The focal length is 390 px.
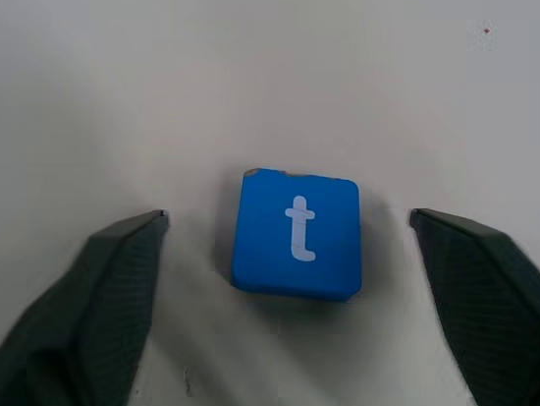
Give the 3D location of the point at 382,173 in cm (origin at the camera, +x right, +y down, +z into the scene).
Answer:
(3.5, -0.9, 11.9)

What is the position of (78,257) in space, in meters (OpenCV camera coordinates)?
(-0.034, 0.010, 0.070)

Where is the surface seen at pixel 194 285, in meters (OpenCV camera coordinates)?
(-0.019, 0.021, 0.100)

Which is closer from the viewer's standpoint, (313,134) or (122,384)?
(122,384)

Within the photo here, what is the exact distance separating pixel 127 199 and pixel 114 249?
0.037m

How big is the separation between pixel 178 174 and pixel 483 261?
79mm

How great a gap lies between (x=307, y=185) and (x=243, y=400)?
0.178 feet

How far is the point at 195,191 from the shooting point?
109mm

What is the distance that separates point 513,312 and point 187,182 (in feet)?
0.270

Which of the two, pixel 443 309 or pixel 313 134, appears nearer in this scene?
pixel 443 309

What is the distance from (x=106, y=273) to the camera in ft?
0.215

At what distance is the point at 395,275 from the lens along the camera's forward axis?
10.6cm

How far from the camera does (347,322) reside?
0.329 feet

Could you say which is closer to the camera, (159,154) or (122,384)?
(122,384)

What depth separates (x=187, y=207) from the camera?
107 mm

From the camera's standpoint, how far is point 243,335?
0.097 meters

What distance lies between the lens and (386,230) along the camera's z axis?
112 millimetres

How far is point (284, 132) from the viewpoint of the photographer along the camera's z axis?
0.121 m

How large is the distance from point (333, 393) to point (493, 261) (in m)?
0.049

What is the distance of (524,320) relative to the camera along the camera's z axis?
0.199 feet
